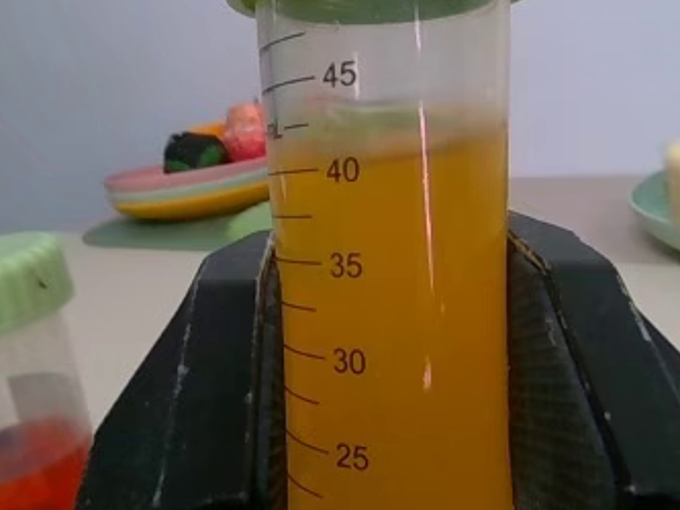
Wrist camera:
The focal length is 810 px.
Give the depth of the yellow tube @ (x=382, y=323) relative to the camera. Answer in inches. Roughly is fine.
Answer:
~3 inches
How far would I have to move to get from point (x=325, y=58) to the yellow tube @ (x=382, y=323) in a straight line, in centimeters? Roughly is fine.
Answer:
~3 centimeters
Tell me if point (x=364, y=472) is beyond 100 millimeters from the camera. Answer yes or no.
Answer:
No
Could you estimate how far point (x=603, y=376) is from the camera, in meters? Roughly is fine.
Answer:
~0.07 meters
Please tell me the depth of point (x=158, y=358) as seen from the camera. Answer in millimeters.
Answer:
~70 millimeters
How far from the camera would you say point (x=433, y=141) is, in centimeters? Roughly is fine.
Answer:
~8 centimeters
